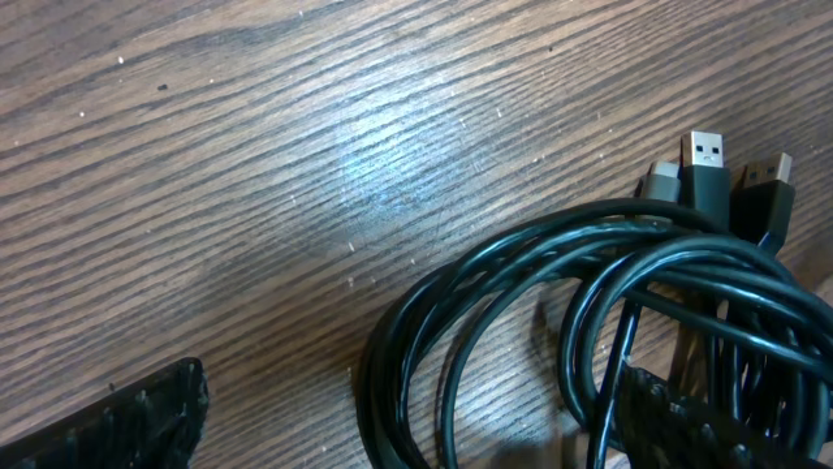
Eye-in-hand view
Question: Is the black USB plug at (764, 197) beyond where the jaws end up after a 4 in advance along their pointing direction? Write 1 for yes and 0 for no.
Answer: 0

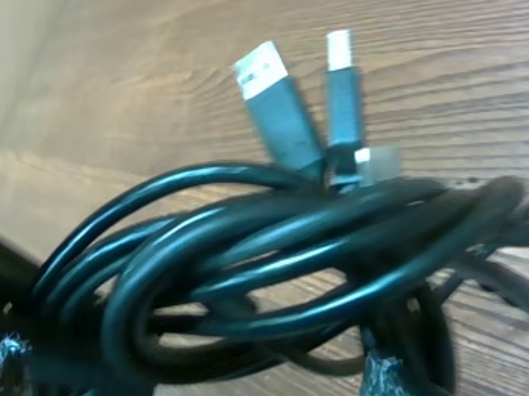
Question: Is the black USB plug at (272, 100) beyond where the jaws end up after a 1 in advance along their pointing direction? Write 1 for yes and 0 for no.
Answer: 1

